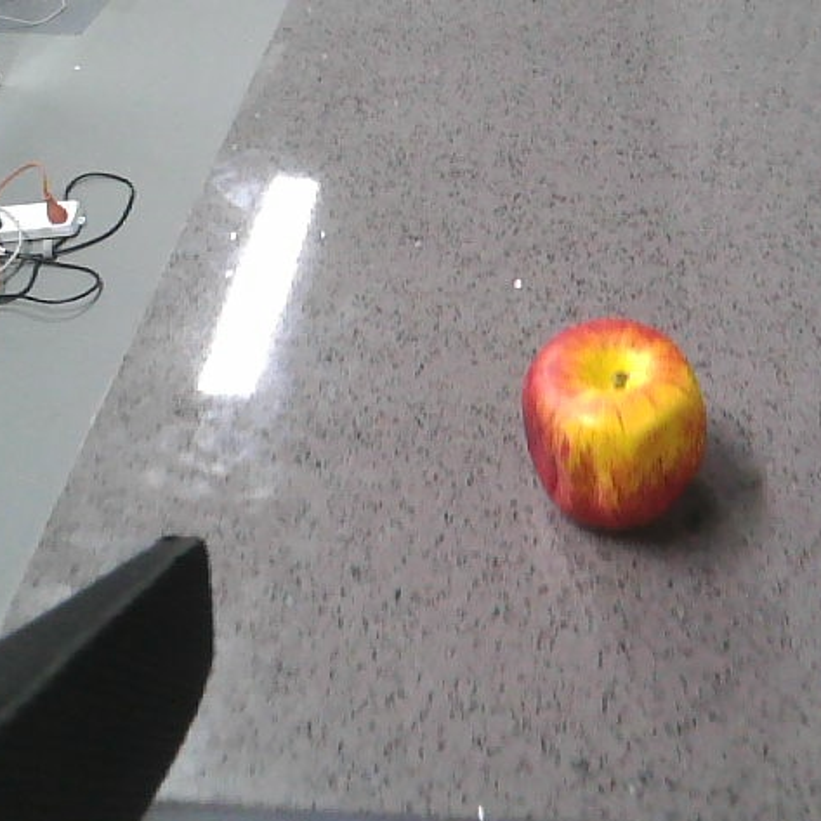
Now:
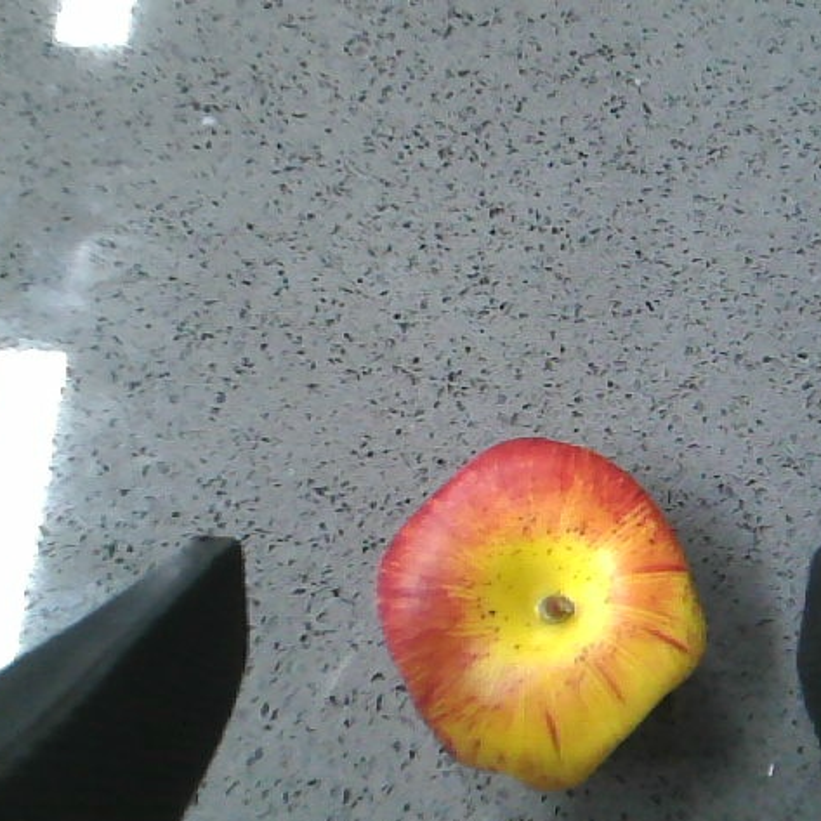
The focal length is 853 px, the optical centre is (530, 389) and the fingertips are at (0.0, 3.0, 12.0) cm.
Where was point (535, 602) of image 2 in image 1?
[608, 374]
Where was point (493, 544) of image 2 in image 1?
[586, 351]
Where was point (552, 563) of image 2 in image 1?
[617, 359]
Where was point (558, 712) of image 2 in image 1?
[622, 409]
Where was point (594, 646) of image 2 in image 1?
[641, 385]
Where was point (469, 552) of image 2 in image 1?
[574, 354]
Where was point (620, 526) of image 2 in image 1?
[653, 344]
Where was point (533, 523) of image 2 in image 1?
[606, 343]
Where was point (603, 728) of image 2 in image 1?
[646, 418]
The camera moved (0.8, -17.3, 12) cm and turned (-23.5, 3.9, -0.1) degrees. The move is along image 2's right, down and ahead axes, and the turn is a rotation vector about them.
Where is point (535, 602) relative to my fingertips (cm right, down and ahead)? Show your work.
In image 1: (608, 374)
Lens distortion: small
Corrected for the turn = (608, 374) rotated by (23.5, -3.9, 0.1) degrees = (554, 1)
Parallax in y = 1 - 602 = -601 px
Pixels from centre = 1 - 389 = -388 px
Depth = (focal length * move down - pixels from centre * move ahead) / parallax = (853 * (-17.3) - (-388) * 12) / (-601) = (-14756.9 - (-4656)) / (-601) = -10100.9 / (-601) = 16.8 cm
Right of the camera = (x - centre x) * depth / focal length = (535 - 530) * 16.8 / 853 = 0.1 cm
Down from the camera = (y - centre y) * depth / focal length = (602 - 389) * 16.8 / 853 = 4.2 cm
Offset = (right, down, depth) - fingertips = (0.1, 4.2, 16.8) - (0.0, 3.0, 12.0) = (0.1, 1.2, 4.8) cm
Would the fingertips close on that exact spot? no
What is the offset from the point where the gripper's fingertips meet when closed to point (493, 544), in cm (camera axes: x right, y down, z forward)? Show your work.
In image 1: (586, 351)
Lens distortion: small
Corrected for the turn = (586, 351) rotated by (23.5, -3.9, 0.1) degrees = (530, -27)
Parallax in y = -27 - 544 = -571 px
Pixels from centre = -27 - 389 = -416 px
Depth = (focal length * move down - pixels from centre * move ahead) / parallax = (853 * (-17.3) - (-416) * 12) / (-571) = (-14756.9 - (-4992)) / (-571) = -9764.9 / (-571) = 17.1 cm
Right of the camera = (x - centre x) * depth / focal length = (493 - 530) * 17.1 / 853 = -0.7 cm
Down from the camera = (y - centre y) * depth / focal length = (544 - 389) * 17.1 / 853 = 3.1 cm
Offset = (right, down, depth) - fingertips = (-0.7, 3.1, 17.1) - (0.0, 3.0, 12.0) = (-0.7, 0.1, 5.1) cm
Would the fingertips close on that exact spot? no
